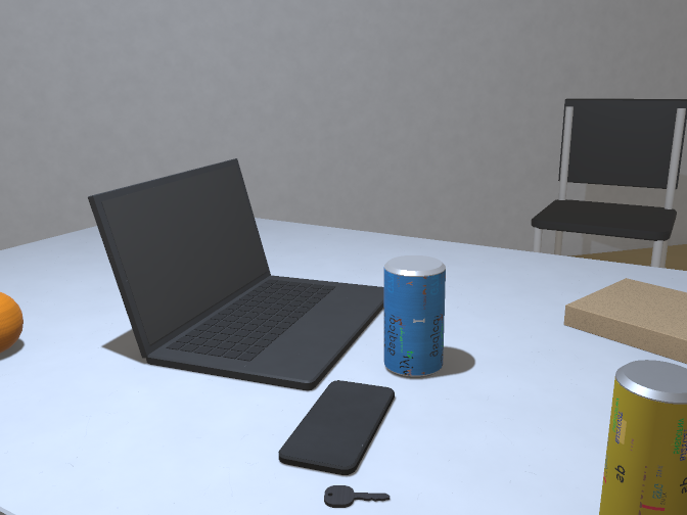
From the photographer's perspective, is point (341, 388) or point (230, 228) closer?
point (341, 388)

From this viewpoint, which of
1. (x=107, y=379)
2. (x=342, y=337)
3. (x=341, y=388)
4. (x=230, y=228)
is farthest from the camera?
(x=230, y=228)

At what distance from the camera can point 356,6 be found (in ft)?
8.844

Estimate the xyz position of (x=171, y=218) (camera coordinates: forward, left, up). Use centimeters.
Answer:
(79.6, 21.8, 5.0)

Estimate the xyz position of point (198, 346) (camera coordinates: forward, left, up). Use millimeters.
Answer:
(739, 170, -105)

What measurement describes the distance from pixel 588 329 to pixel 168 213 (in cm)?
54.8

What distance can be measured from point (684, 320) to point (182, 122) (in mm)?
2278

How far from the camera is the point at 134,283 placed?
71.9cm

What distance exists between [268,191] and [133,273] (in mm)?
2122

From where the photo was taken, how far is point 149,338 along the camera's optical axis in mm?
727

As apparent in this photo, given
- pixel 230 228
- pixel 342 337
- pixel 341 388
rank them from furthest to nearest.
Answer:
pixel 230 228 > pixel 342 337 > pixel 341 388

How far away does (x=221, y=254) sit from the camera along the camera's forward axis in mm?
882

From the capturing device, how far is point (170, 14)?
2.520 meters

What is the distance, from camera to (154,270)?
0.753m

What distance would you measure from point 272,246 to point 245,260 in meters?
0.267

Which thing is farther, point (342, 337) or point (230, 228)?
point (230, 228)

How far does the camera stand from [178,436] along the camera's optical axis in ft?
1.899

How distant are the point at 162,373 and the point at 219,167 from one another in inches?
13.23

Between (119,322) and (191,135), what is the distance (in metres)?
1.945

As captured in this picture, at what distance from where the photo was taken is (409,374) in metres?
0.674

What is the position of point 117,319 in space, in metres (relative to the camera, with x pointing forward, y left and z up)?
(0.860, 0.309, -0.084)

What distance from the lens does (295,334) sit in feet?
2.521
